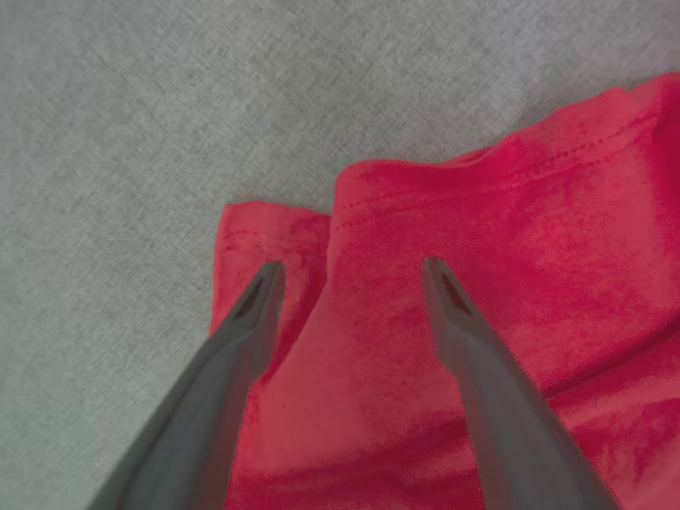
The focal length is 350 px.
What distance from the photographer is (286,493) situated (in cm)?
14.3

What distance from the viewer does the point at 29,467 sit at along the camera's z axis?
0.178 m

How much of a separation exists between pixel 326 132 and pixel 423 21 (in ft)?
0.157

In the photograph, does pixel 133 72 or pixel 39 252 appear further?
pixel 39 252

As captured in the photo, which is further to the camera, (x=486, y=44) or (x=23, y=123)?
(x=23, y=123)

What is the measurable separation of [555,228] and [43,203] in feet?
0.640

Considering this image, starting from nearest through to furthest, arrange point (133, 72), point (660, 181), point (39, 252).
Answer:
point (660, 181) → point (133, 72) → point (39, 252)

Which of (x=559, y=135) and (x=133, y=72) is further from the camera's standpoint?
(x=133, y=72)

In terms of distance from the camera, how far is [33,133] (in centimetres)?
14.0

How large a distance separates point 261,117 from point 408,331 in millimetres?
91

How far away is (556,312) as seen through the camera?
0.115 m

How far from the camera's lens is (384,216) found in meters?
0.118

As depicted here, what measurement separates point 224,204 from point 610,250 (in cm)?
13.6

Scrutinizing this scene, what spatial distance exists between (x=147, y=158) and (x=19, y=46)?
2.81 inches

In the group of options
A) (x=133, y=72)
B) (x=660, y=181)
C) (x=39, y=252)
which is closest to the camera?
(x=660, y=181)

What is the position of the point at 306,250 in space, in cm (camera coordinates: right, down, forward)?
(-1.2, -0.2, 12.8)

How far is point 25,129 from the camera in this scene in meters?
0.141

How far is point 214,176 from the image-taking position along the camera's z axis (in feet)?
0.425

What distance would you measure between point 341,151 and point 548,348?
10.1 centimetres

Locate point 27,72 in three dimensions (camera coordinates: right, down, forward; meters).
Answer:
(-0.123, -0.071, 0.137)

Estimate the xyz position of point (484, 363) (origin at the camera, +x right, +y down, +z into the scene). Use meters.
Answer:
(0.029, 0.022, 0.069)

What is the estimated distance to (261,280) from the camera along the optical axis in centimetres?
9.4

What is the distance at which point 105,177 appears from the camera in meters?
0.137
